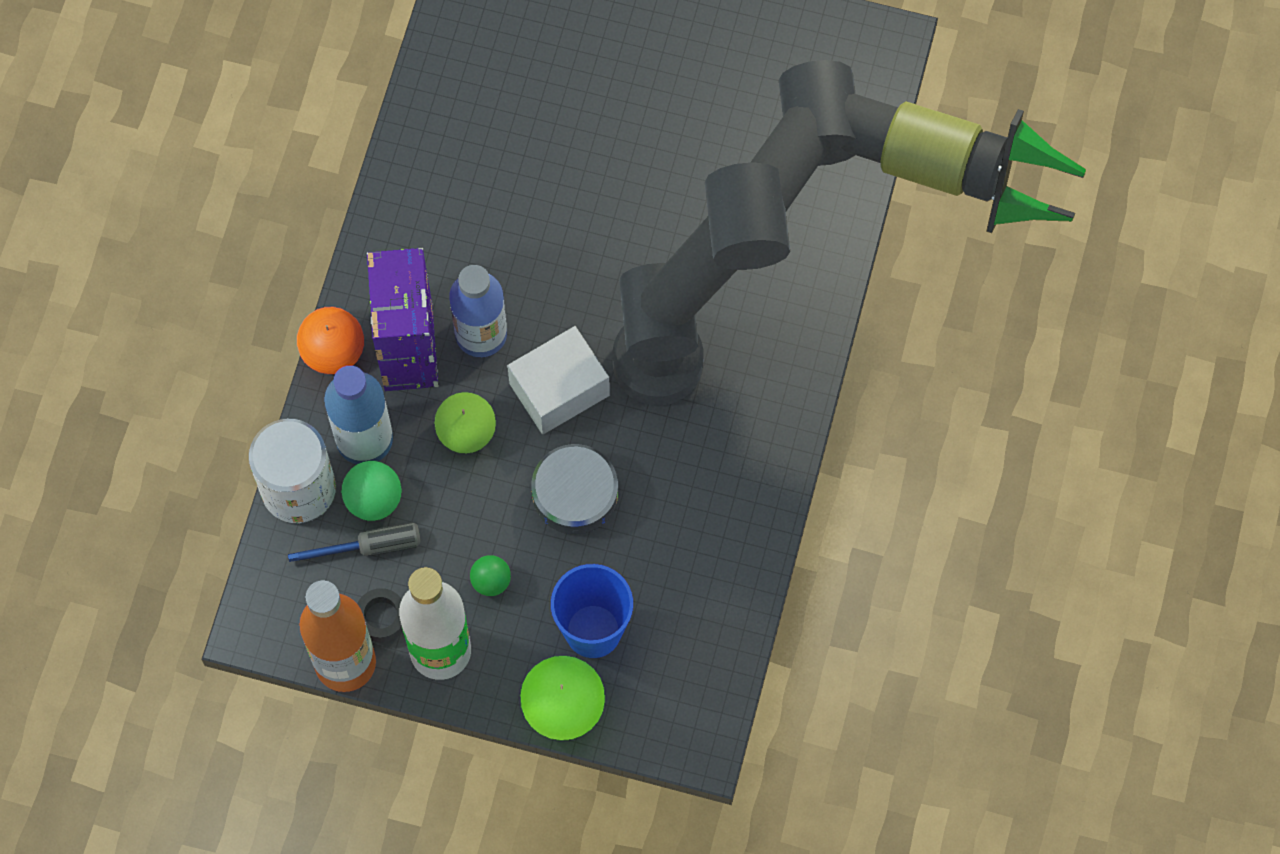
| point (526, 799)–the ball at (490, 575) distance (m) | 0.84 |
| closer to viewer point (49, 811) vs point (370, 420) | point (370, 420) |
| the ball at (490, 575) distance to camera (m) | 3.00 |
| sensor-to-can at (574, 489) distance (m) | 3.04 |
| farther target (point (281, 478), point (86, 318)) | point (86, 318) |
